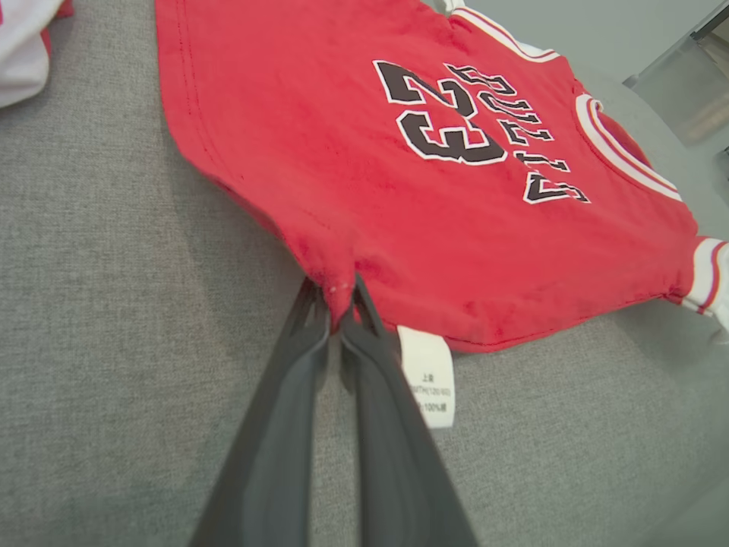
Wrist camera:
What's the spatial distance between the point at <704, 204> and the garment located at <444, 190>? [centimetres] Answer: 40.8
What's the spatial distance between the point at <427, 25> and the point at <488, 352>? [centimetres] Answer: 27.9
What's the spatial distance between the point at <662, 403> and the point at <126, 257>? [centimetres] Answer: 32.6
What's the spatial distance between the point at <52, 248> and the point at <24, 257>? [centimetres] Answer: 0.9
Find which of the point at <704, 204> and the garment located at <444, 190> lies farther from the camera. Answer: point at <704, 204>
Which is closer: the point at <488, 352>, the point at <662, 403>? Answer: point at <488, 352>
From the camera, how far is the point at <24, 257>? [centimetres] Answer: 11.6
